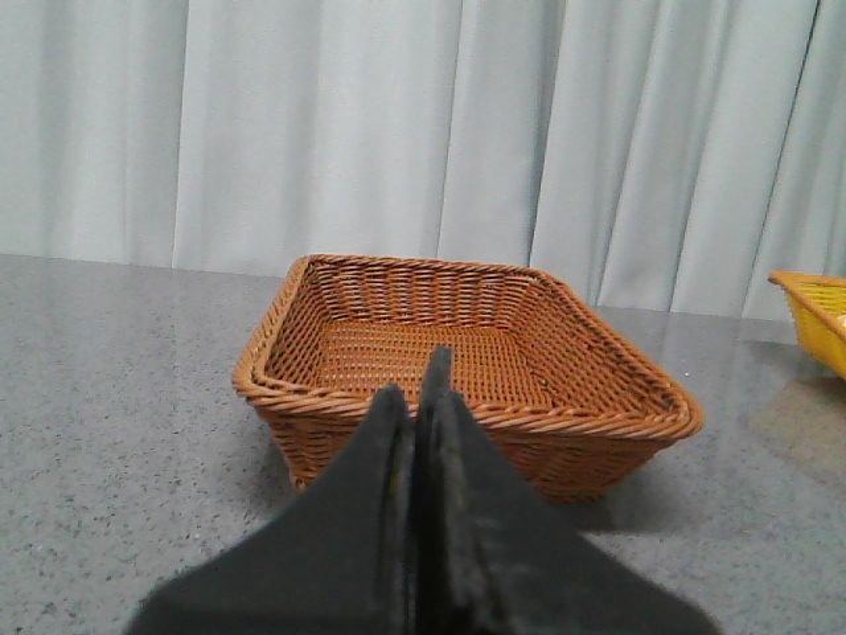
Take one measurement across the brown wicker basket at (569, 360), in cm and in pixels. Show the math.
Real size ≈ 24.1 cm
Edges: (236, 367), (683, 390)
Size in pixels = √((683 - 236)² + (390 - 367)²) = 448 px
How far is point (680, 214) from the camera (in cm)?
81.7
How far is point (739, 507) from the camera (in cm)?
37.5
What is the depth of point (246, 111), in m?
0.747
